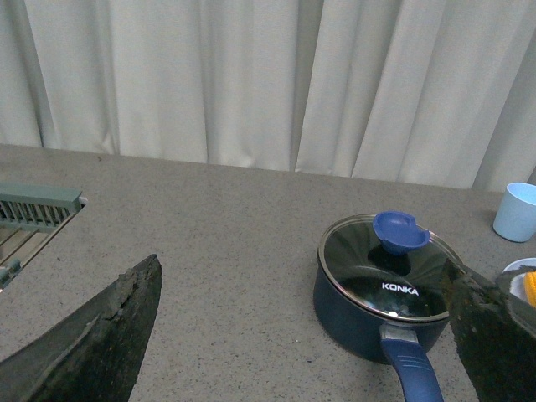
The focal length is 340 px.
**Question:** If the gripper wants to steer clear of the pot near [380, 305], which way should it move laterally?
**Answer:** Left.

**Question:** Along the image's horizontal axis, which side of the jaws does the lid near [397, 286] fall on?
**Answer:** Right.

**Question:** To increase the distance from the lid, which vertical direction in the image should the gripper take?
**Answer:** Up.

**Question:** For the gripper to reach the pot near [380, 305], is the correct image-space direction down or up?
**Answer:** Down.

